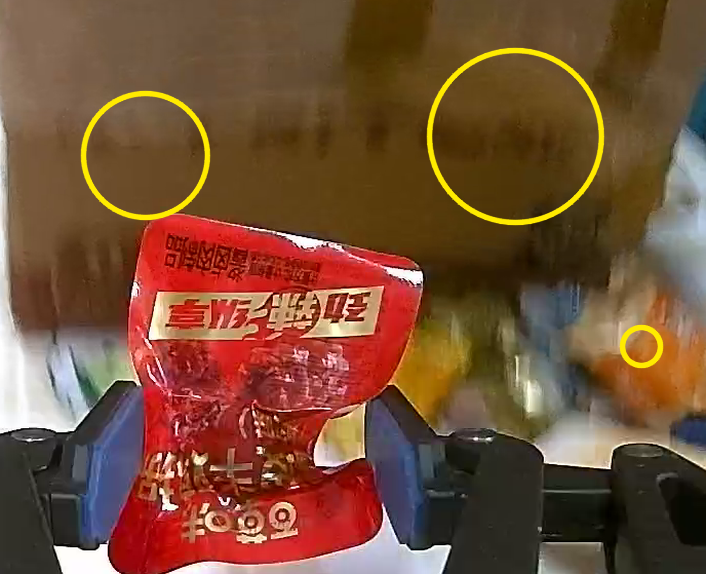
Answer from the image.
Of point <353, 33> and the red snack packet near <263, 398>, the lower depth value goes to the red snack packet near <263, 398>.
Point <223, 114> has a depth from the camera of 249 mm.
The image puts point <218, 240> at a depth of 147 mm.
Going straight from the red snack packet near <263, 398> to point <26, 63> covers 143 mm.
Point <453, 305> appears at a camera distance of 345 mm.
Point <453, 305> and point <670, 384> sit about 106 mm from each other.
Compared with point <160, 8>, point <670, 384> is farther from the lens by 64 mm.
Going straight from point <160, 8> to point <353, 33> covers 65 mm.
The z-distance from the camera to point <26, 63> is 217 mm.
